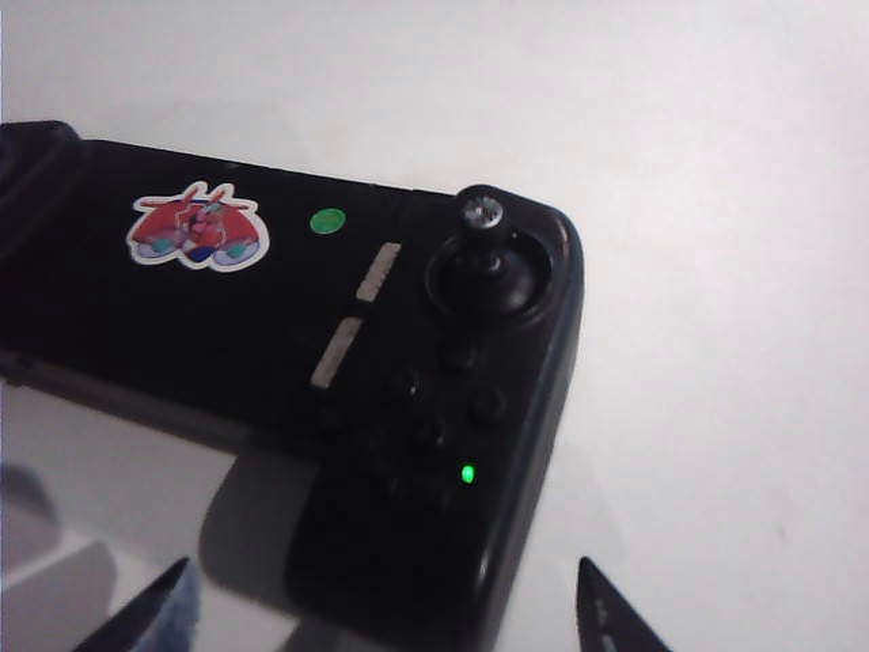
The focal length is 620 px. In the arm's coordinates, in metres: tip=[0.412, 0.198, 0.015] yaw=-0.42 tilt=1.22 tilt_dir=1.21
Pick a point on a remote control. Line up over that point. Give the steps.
Remote control: at (382, 333)
Spot straight below the gripper: (401, 587)
Offset right in the picture ≈ -0.008 m
Offset up in the picture ≈ 0.054 m
Picture right, in the arm's axes = (cos(yaw), sin(yaw)) = (cos(-0.42), sin(-0.42)) = (0.913, -0.408)
Picture up, in the arm's axes = (-sin(yaw), cos(yaw)) = (0.408, 0.913)
Move = offset right · picture right + offset up · picture up = -0.008 · (0.913, -0.408) + 0.054 · (0.408, 0.913) = (0.015, 0.053) m
Goal = tip + move = (0.412, 0.198) + (0.015, 0.053) = (0.427, 0.251) m
Distance to move = √(0.015² + 0.053²) = 0.055 m
Lined up before moving (within 0.02 m)? 0.055 ≥ 0.02, so no
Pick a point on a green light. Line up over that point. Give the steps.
Green light: at (327, 220)
Spot straight below the gripper: (401, 587)
Offset right in the picture ≈ -0.028 m
Offset up in the picture ≈ 0.099 m
Picture right, in the arm's axes = (cos(yaw), sin(yaw)) = (cos(-0.42), sin(-0.42)) = (0.913, -0.408)
Picture up, in the arm's axes = (-sin(yaw), cos(yaw)) = (0.408, 0.913)
Move = offset right · picture right + offset up · picture up = -0.028 · (0.913, -0.408) + 0.099 · (0.408, 0.913) = (0.015, 0.102) m
Goal = tip + move = (0.412, 0.198) + (0.015, 0.102) = (0.427, 0.300) m
Distance to move = √(0.015² + 0.102²) = 0.103 m
Lined up before moving (within 0.02 m)? 0.103 ≥ 0.02, so no
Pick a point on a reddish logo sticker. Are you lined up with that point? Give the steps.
Reddish logo sticker: at (197, 227)
Spot straight below the gripper: (401, 587)
Offset right in the picture ≈ -0.067 m
Offset up in the picture ≈ 0.101 m
Picture right, in the arm's axes = (cos(yaw), sin(yaw)) = (cos(-0.42), sin(-0.42)) = (0.913, -0.408)
Picture up, in the arm's axes = (-sin(yaw), cos(yaw)) = (0.408, 0.913)
Move = offset right · picture right + offset up · picture up = -0.067 · (0.913, -0.408) + 0.101 · (0.408, 0.913) = (-0.020, 0.120) m
Goal = tip + move = (0.412, 0.198) + (-0.020, 0.120) = (0.392, 0.318) m
Distance to move = √((-0.020)² + 0.120²) = 0.122 m
Lined up (within 0.02 m)? 0.122 ≥ 0.02, so no
